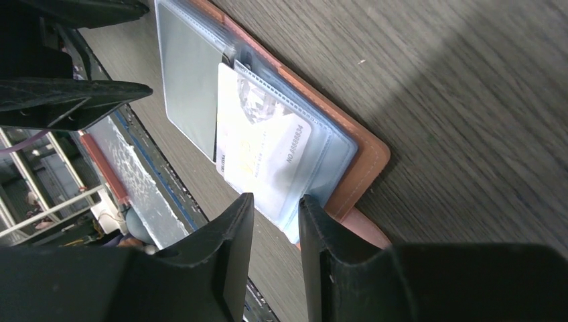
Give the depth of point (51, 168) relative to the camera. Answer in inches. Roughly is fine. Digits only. 130
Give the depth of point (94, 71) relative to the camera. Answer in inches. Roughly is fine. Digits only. 15
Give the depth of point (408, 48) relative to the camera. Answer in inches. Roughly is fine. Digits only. 3
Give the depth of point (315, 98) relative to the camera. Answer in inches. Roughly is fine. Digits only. 4
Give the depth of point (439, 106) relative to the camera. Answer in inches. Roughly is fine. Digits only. 3
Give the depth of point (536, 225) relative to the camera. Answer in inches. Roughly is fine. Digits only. 3
